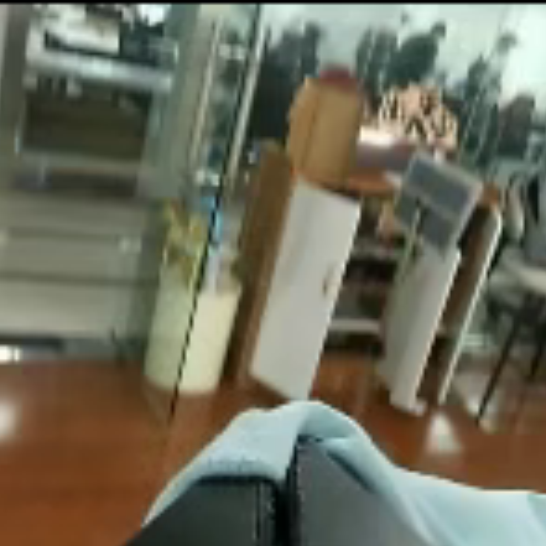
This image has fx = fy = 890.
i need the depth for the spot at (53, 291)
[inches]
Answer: 90.0 inches
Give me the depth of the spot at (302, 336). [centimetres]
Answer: 221.7 centimetres
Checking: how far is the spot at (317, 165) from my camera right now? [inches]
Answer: 87.4 inches
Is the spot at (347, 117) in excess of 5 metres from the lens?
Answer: no
